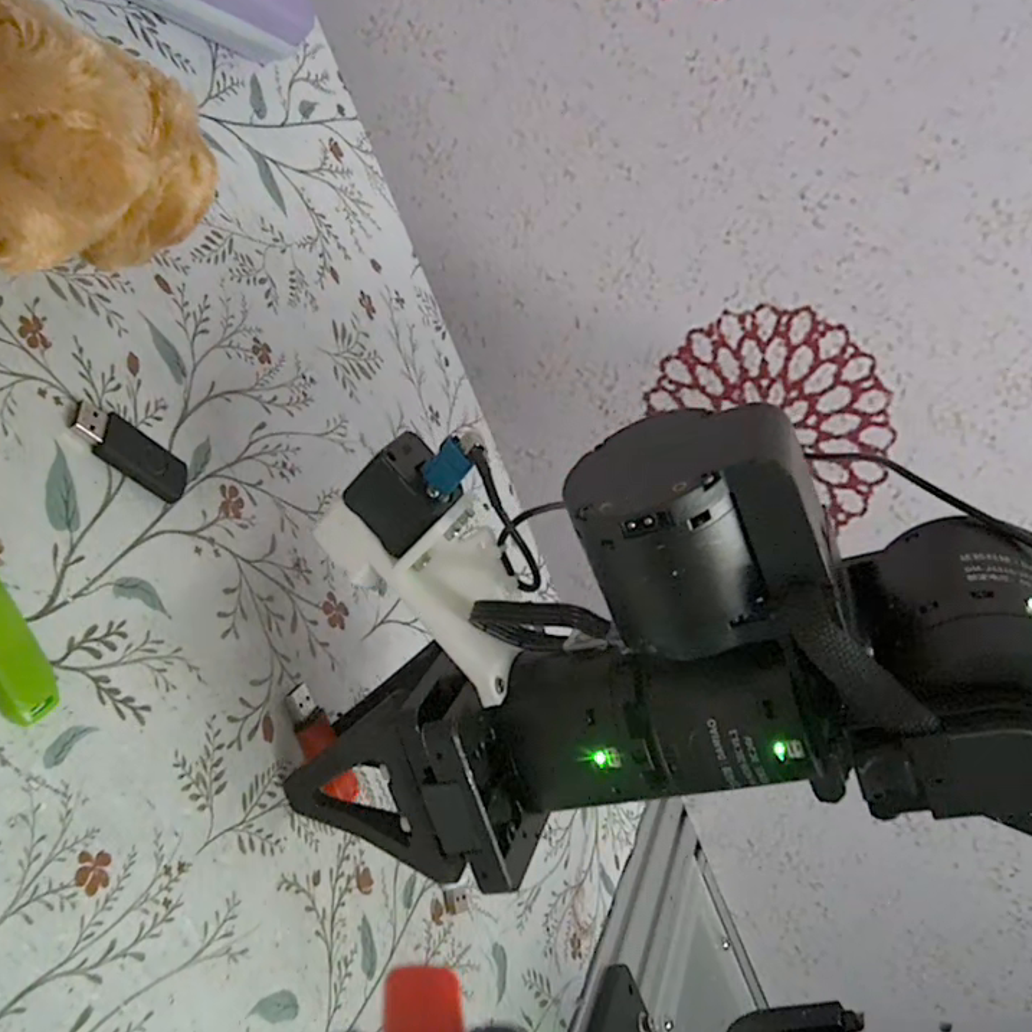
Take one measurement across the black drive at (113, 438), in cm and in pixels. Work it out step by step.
Real size ≈ 5.4 cm
Endpoints: (72, 407), (184, 492)
Size in the image = sqrt((184 - 72)^2 + (492 - 407)^2) = 141 px
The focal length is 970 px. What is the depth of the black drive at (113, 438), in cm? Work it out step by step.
Distance = focal length * real size / size in the image = 970 * 5.4 / 141 = 37.1 cm
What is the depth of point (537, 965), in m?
0.53
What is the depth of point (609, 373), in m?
0.74
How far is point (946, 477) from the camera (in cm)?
67.5
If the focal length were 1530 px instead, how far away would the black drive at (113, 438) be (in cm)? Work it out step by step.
Distance = focal length * real size / size in the image = 1530 * 5.4 / 141 = 58.6 cm
